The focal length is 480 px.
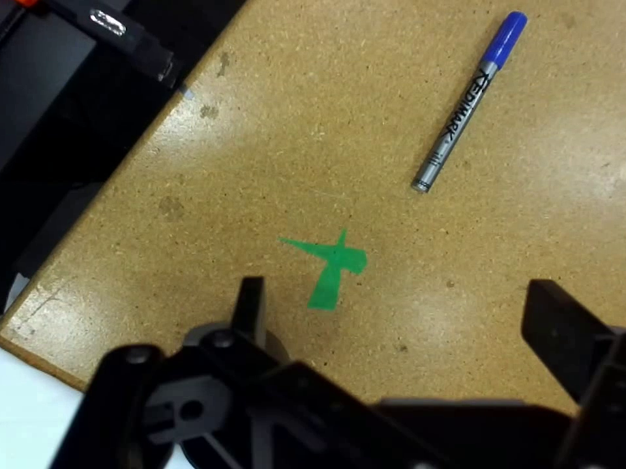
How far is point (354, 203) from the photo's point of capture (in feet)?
1.336

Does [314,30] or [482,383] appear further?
[482,383]

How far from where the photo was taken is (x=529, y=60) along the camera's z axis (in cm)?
41.9

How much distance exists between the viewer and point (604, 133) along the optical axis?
1.442 ft

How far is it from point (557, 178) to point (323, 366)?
27.1cm

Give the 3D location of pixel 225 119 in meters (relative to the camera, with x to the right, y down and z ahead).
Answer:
(-0.070, -0.092, 0.380)

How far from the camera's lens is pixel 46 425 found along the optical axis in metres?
0.379

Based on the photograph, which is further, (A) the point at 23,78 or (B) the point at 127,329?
(B) the point at 127,329

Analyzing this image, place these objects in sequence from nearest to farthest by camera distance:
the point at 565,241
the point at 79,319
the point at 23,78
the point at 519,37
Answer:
the point at 23,78 < the point at 79,319 < the point at 519,37 < the point at 565,241

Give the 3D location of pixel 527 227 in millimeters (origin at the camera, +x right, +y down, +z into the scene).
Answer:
(196, -7, 439)

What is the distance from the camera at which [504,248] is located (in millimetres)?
438

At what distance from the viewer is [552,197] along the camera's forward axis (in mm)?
440

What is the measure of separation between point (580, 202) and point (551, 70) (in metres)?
0.123

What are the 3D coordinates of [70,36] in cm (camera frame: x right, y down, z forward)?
(-14.7, -12.0, 28.8)

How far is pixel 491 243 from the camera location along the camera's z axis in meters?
0.435

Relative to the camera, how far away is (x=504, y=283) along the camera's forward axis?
44.3 cm

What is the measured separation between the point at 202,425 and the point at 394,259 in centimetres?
32.1

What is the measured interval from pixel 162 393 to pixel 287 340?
312 millimetres

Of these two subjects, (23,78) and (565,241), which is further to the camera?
(565,241)

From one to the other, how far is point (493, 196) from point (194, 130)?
26.4 cm

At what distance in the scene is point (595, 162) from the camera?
442mm

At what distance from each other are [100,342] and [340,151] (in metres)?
0.250

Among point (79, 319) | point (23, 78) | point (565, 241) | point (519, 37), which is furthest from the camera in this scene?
point (565, 241)
